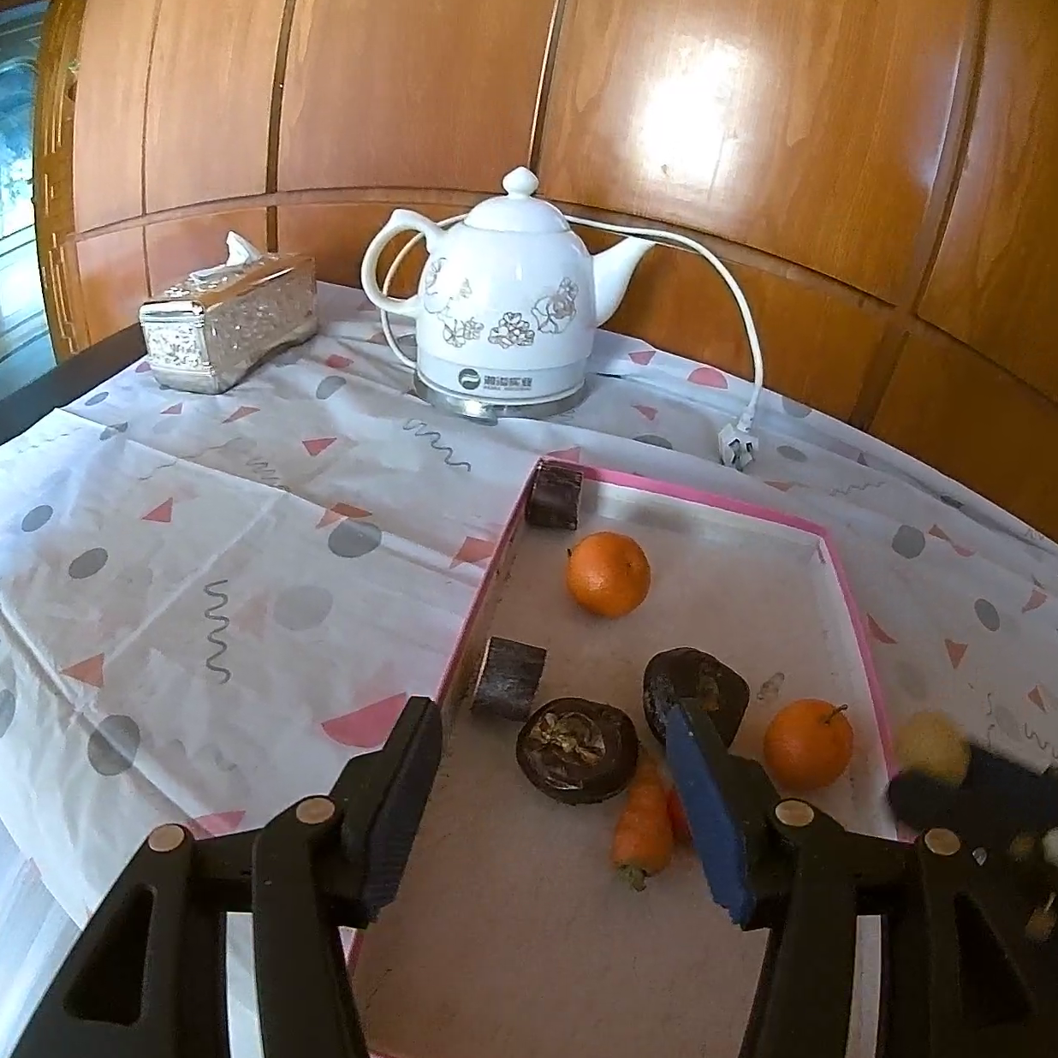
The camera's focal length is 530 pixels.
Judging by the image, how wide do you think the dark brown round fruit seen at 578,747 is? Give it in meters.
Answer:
around 0.043 metres
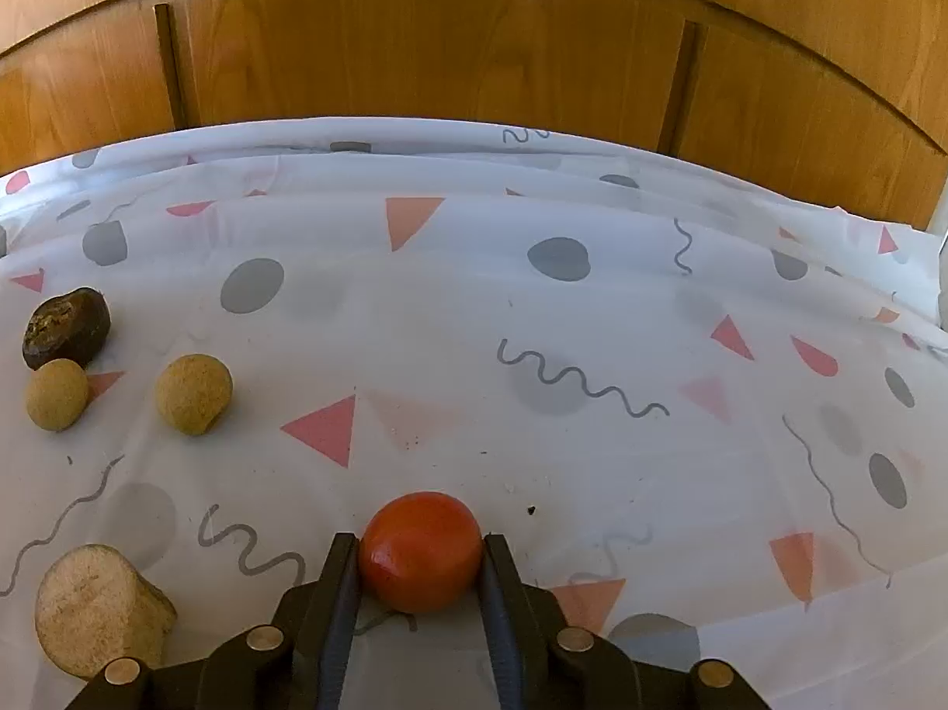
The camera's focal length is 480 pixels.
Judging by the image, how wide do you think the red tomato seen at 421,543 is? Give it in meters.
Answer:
around 0.030 metres
